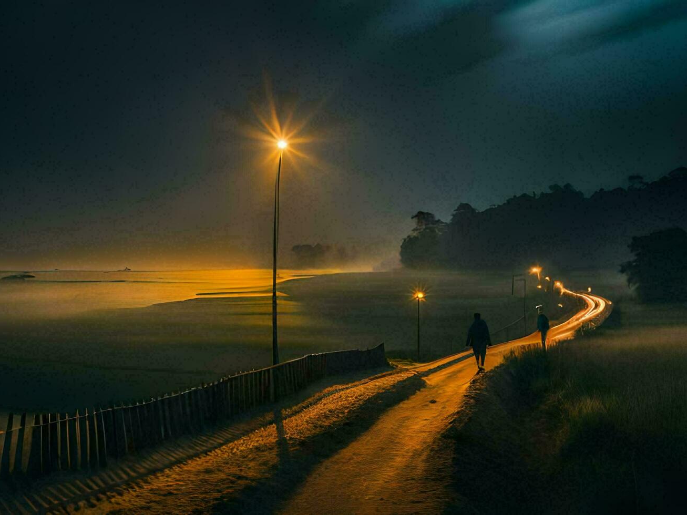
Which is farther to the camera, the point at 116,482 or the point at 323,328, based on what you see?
the point at 323,328

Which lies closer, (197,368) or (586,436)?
(586,436)

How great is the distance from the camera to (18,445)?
31.3 ft

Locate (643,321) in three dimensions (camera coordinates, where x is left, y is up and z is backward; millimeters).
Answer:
(-26597, -5693, -50098)

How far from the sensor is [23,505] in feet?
28.7

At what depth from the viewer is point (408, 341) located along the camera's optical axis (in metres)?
49.5

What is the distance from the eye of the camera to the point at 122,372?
3037 centimetres

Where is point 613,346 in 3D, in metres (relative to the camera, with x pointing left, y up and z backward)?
(-12.24, -4.02, -25.56)

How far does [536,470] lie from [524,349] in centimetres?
1583

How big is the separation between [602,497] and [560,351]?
1509 centimetres

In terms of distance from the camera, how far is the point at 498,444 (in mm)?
11198

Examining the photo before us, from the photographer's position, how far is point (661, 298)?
7737 cm

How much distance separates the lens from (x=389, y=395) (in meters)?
16.7

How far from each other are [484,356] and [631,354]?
6050 millimetres

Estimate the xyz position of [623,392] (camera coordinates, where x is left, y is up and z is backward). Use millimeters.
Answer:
(-6582, -3186, -13258)

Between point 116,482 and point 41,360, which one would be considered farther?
point 41,360

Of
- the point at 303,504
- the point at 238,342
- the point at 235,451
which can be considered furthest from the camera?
the point at 238,342

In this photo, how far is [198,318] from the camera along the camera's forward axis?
67.1 m

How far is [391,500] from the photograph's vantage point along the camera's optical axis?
833cm

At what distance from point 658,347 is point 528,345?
549 centimetres

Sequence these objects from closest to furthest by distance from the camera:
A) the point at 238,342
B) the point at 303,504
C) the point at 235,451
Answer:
the point at 303,504 < the point at 235,451 < the point at 238,342

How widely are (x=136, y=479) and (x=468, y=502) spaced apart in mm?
5881

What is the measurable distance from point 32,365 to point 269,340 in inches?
709
